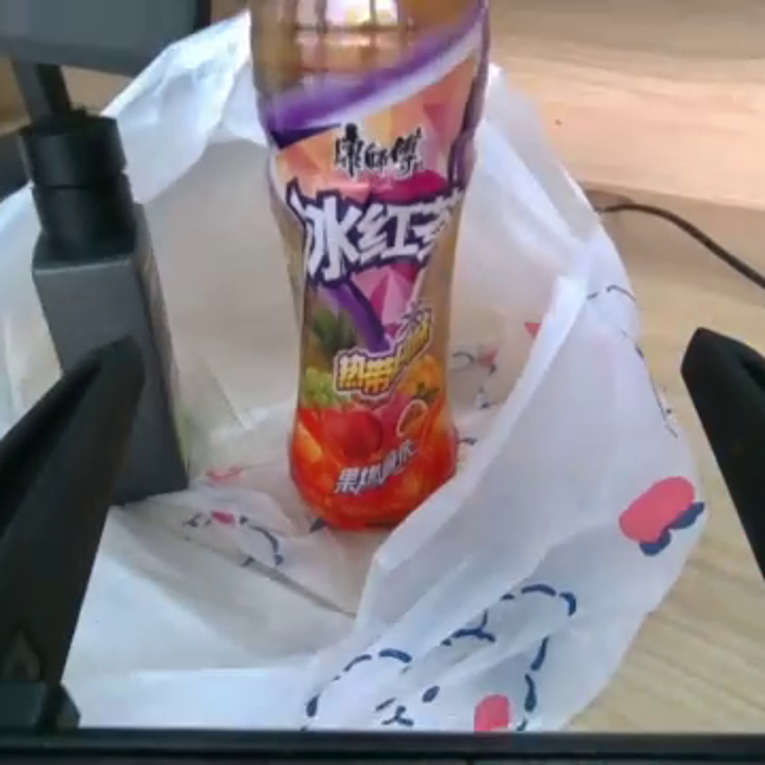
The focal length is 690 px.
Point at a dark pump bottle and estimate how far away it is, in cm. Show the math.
Position in the image: (96, 275)
Opposite edges: (47, 319), (157, 293)
Apparent size = √((157 − 47)² + (319 − 293)²) = 113 px
Real size ≈ 3.5 cm
Depth = focal length × real size ÷ apparent size = 690 × 3.5 ÷ 113 = 21.4 cm
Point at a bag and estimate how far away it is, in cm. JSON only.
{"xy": [270, 623], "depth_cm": 22.3}
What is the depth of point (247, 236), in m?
0.328
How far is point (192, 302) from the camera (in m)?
0.312
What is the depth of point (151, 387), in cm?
23.8
